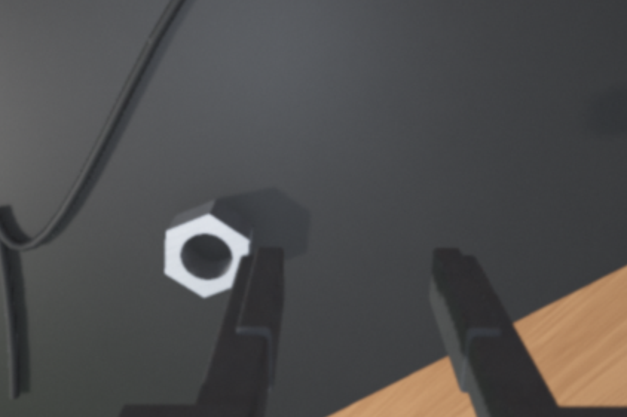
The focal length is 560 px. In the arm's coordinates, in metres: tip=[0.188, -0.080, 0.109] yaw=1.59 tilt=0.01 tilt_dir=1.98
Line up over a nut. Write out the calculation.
Nut: pixel (198, 266)
Going straight down, the gripper lands at: (343, 180)
Gap right in the image ≈ -0.061 m
Gap up in the image ≈ -0.036 m
Image right, in the arm's axes = (cos(yaw), sin(yaw)) = (cos(1.59), sin(1.59)) = (-0.019, 1.000)
Image up, in the arm's axes = (-sin(yaw), cos(yaw)) = (-1.000, -0.019)
Move = gap right × image right + gap up × image up = -0.061 × (-0.019, 1.000) + (-0.036) × (-1.000, -0.019) = (0.037, -0.060) m
Target = tip + move = (0.188, -0.080) + (0.037, -0.060) = (0.225, -0.140) m
Distance to move = √(0.037² + (-0.060)²) = 0.070 m
Lined up before moving (within 0.02 m)? 0.070 ≥ 0.02, so no
